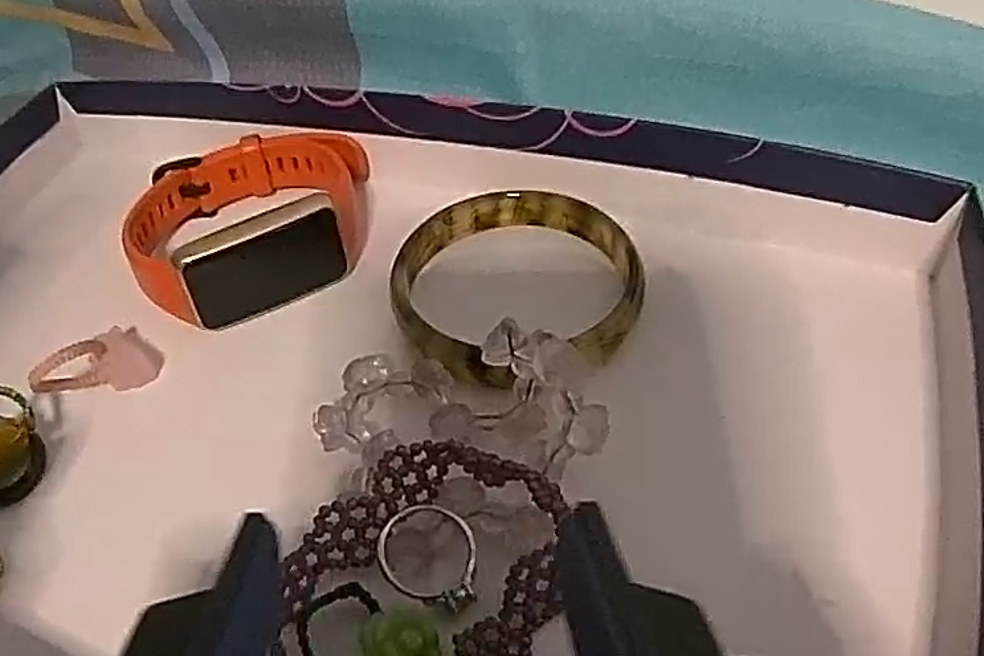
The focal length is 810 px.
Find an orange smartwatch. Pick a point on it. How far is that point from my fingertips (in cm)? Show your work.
Where the fingertips would meet: at (422, 557), depth ≈ 12.9 cm
Orange smartwatch: at (303, 244), depth ≈ 20.0 cm
Forward = object depth - fingertip depth = 20.0 - 12.9 = 7.1 cm
Right of the fingertips ≈ -2.9 cm
Down from the fingertips ≈ -5.9 cm
Total distance = √(forward² + right² + down²) = √(7.1² + (-2.9)² + (-5.9)²) = 9.7 cm
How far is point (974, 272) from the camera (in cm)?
15.4
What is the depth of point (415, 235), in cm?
20.7
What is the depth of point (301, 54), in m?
0.31
